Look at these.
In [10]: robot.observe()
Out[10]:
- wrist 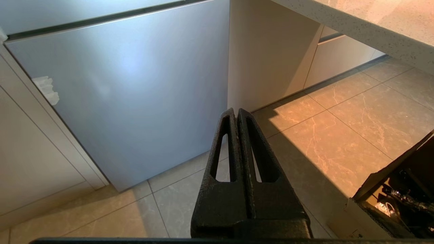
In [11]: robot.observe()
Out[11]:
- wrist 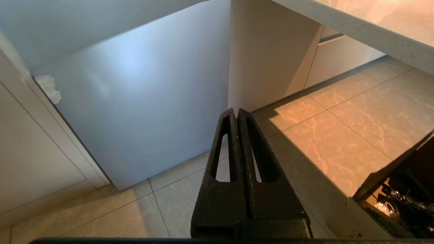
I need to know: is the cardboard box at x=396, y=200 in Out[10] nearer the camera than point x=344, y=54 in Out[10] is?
yes
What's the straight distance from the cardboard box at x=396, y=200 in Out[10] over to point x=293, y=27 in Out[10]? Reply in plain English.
Estimated: 90.7 centimeters.
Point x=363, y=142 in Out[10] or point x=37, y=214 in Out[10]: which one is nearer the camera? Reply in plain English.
Should be point x=37, y=214 in Out[10].
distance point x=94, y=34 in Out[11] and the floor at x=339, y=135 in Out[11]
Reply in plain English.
My estimate is 128.2 centimeters.
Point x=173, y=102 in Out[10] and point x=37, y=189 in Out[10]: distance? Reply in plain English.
Approximately 67.6 centimeters.
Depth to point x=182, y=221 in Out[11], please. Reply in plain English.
Looks like 97.8 centimeters.
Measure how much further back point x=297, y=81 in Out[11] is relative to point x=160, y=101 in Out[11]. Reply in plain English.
Roughly 51.1 centimeters.
